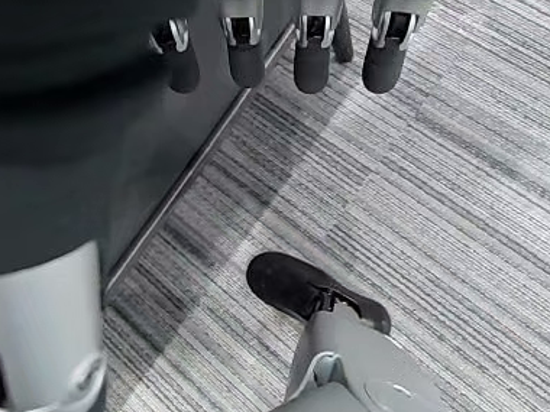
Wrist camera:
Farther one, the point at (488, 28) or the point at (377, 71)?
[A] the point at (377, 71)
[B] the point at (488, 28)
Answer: [B] the point at (488, 28)
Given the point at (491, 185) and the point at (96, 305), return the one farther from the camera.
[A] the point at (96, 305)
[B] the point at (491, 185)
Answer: [B] the point at (491, 185)
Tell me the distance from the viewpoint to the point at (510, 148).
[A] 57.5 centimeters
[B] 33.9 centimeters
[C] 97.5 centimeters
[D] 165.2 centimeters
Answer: [A] 57.5 centimeters
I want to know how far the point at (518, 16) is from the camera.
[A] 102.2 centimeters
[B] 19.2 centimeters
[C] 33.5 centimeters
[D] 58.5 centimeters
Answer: [D] 58.5 centimeters
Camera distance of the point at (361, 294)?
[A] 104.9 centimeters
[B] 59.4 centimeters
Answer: [B] 59.4 centimeters
